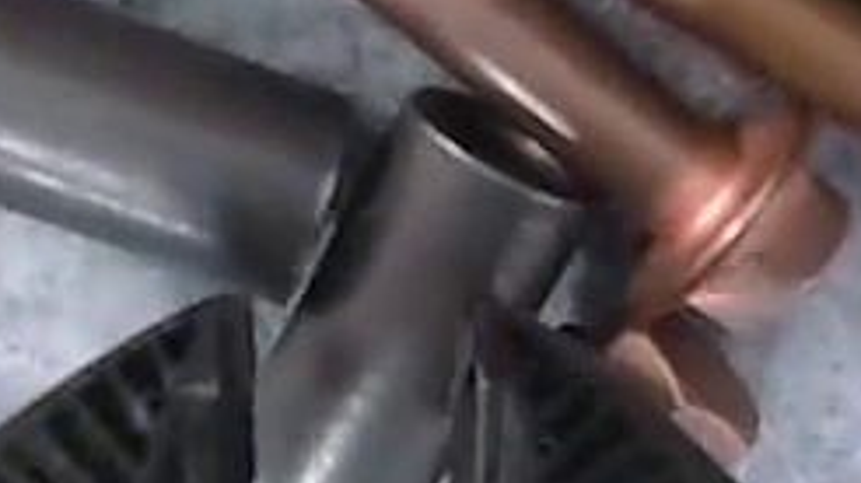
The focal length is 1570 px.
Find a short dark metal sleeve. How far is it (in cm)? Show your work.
Pixel: (47, 106)
Endpoints: (87, 233), (157, 28)
Span in the image = sqrt((157 - 87)^2 + (233 - 28)^2) = 217 px
Real span: about 1.8 cm
Depth = focal length * real span / span in the image = 1570 * 1.8 / 217 = 13.0 cm
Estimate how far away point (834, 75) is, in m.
0.124
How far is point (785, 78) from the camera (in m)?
0.125
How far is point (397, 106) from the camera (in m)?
0.132
